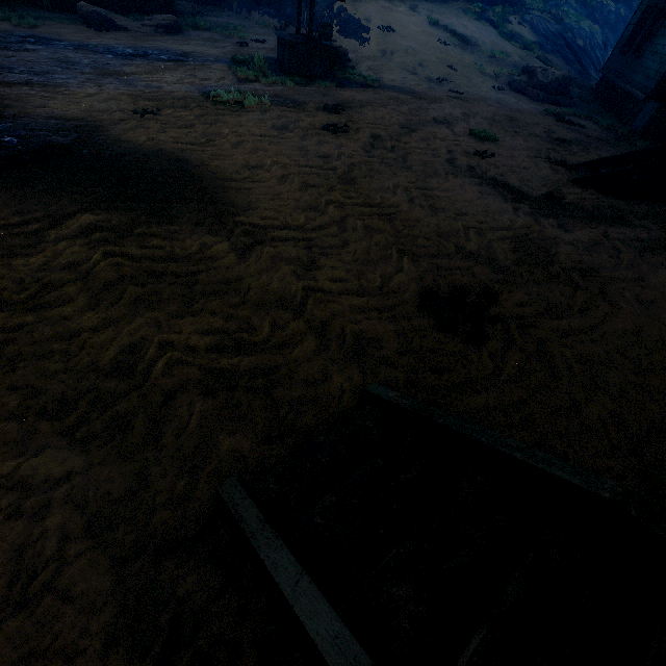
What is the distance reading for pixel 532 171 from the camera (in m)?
6.97

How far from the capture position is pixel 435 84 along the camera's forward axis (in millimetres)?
12914

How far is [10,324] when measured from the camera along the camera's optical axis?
255cm

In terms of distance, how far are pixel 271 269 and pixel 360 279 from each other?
0.96 metres

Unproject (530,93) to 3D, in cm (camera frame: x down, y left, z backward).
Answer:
(-999, -821, -1387)

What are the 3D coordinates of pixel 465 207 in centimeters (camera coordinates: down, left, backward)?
(-196, -208, -521)

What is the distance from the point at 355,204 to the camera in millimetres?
4773

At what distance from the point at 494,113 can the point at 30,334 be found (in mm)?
12704

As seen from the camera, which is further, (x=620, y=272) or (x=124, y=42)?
(x=124, y=42)

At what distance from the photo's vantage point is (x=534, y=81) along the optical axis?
45.8ft

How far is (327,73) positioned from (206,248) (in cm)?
985

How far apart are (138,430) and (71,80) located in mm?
8258

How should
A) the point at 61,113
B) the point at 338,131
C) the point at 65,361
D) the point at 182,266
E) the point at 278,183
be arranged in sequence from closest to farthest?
the point at 65,361, the point at 182,266, the point at 278,183, the point at 61,113, the point at 338,131

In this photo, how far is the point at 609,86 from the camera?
1518 centimetres

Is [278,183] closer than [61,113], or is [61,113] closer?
[278,183]

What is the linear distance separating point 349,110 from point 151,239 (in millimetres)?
6685

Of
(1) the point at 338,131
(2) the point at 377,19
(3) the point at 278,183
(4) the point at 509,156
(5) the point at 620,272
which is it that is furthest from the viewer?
(2) the point at 377,19

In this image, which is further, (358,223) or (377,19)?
(377,19)

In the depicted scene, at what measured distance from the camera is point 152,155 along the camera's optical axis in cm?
492

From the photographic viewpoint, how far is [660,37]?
11.9 metres

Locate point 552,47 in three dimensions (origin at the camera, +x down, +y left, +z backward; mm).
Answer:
(-18899, -14492, -22031)

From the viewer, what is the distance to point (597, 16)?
89.8 ft

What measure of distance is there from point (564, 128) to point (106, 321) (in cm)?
1338
